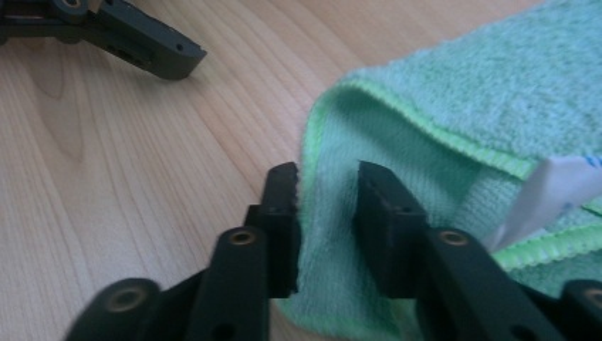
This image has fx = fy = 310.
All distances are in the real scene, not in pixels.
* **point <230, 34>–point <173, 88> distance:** 4.1cm
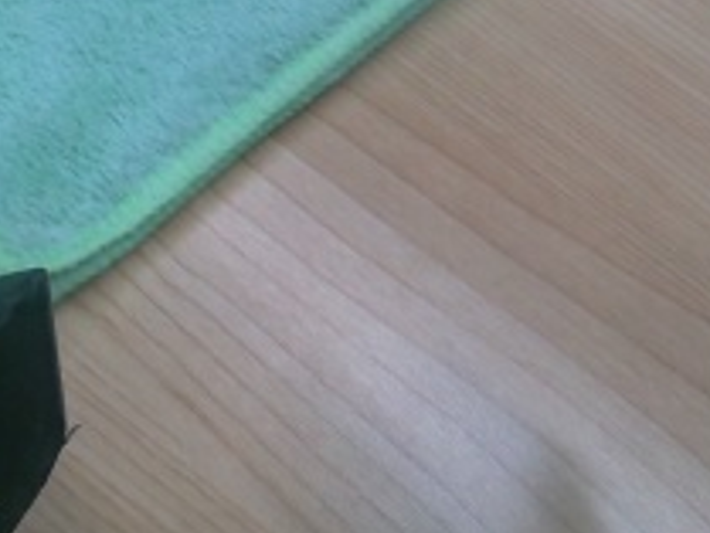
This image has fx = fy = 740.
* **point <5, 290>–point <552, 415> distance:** 9.9cm
